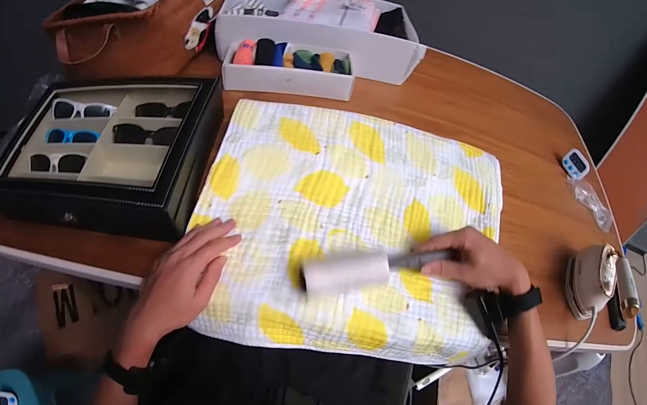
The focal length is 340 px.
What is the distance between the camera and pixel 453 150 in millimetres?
549

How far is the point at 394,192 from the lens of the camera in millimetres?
501

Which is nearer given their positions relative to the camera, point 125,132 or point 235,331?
point 235,331

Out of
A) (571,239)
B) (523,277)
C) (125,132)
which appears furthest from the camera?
(571,239)

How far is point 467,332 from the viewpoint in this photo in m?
0.404

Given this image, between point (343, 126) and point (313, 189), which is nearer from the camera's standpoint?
point (313, 189)

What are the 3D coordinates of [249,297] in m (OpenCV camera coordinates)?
(-0.086, 0.110, 0.382)

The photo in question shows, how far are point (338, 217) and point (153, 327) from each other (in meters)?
0.278

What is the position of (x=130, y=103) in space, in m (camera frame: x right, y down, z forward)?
(-0.316, -0.181, 0.493)

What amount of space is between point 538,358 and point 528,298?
0.265 feet

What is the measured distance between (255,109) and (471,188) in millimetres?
366

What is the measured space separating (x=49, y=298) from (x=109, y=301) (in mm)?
227

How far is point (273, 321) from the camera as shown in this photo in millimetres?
383

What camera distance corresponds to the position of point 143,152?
0.457 m

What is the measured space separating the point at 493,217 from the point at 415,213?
14.1 cm

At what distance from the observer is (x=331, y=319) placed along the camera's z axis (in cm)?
38.5

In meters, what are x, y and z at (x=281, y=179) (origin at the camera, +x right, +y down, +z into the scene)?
(-0.058, -0.033, 0.476)

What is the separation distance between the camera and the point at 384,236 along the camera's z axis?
1.519ft

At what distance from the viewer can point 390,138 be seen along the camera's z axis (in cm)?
53.7

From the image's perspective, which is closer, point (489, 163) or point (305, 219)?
point (305, 219)

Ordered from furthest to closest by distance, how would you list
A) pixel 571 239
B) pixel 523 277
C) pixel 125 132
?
pixel 571 239, pixel 125 132, pixel 523 277

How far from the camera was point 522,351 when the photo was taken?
35.2 centimetres

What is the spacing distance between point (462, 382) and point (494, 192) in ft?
2.098
